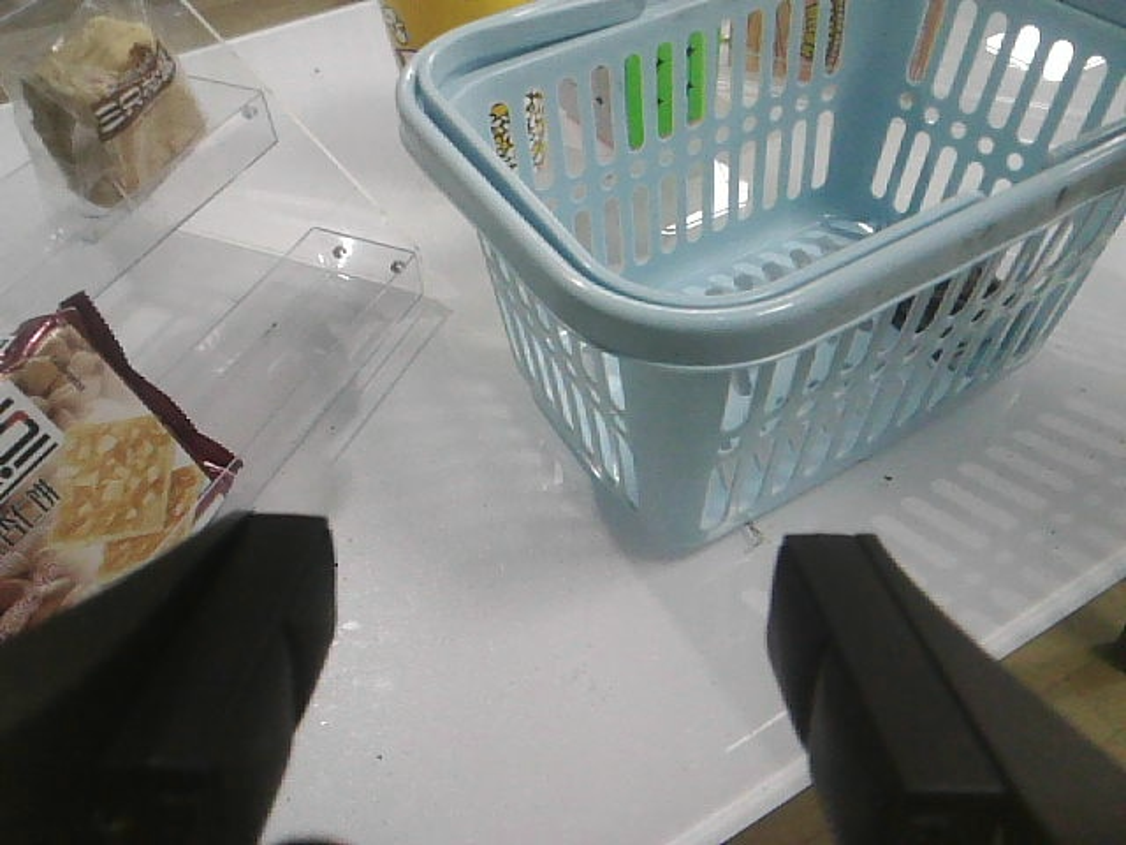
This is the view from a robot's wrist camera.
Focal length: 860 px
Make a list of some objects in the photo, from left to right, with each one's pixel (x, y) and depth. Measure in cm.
- clear snack package: [102, 472], 38.2 cm
- clear snack package: [104, 108], 41.0 cm
- clear plastic tray: [257, 286], 57.4 cm
- light blue plastic basket: [736, 252], 54.5 cm

